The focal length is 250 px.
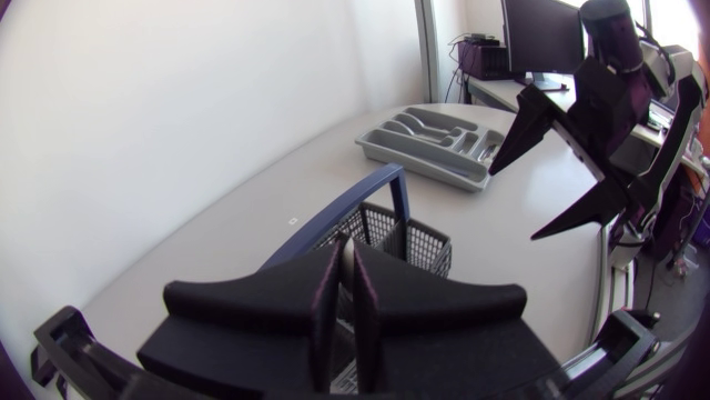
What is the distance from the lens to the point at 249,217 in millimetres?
577

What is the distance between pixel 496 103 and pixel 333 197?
0.962 metres

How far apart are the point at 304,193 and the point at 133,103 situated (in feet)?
1.622

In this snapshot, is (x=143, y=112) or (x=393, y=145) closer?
(x=143, y=112)

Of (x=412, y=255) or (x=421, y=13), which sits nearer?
(x=412, y=255)

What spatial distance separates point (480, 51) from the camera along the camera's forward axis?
1049mm

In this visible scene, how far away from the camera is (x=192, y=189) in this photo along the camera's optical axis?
0.609 m

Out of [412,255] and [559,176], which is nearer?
[412,255]

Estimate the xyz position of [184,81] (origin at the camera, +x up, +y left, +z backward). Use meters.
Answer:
(0.250, 0.401, -0.504)

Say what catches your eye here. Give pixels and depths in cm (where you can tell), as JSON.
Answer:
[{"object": "organizer", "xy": [427, 147], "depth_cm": 61.0}, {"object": "thin white utensil", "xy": [347, 265]}, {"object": "blue-handled basket", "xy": [413, 240], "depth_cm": 34.0}]

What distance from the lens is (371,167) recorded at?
659mm

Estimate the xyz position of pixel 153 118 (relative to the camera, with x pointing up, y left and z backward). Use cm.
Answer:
(15.3, 46.5, -47.1)

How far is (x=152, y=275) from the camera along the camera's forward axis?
0.453m

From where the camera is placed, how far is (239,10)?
529 millimetres

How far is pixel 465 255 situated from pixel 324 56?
2.466 feet

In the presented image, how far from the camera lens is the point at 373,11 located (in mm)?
888

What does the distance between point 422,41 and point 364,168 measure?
601 mm

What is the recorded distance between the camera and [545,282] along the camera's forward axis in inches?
11.48
